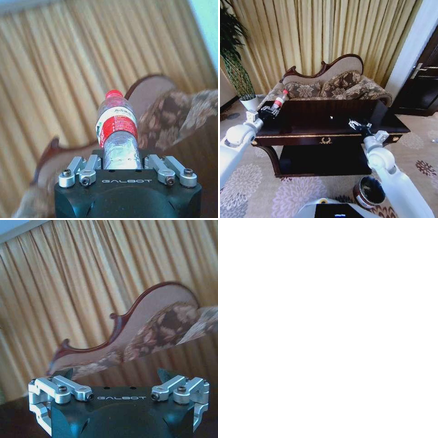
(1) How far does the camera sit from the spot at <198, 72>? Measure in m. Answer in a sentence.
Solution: It's 2.72 m away.
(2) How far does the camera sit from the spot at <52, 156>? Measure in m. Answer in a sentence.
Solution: It's 1.58 m away.
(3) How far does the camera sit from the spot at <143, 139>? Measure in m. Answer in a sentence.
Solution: It's 1.50 m away.
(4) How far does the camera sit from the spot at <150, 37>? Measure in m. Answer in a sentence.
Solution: It's 2.54 m away.
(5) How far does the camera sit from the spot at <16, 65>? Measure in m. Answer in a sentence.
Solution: It's 2.07 m away.
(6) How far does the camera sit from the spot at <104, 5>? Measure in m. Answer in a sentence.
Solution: It's 2.40 m away.
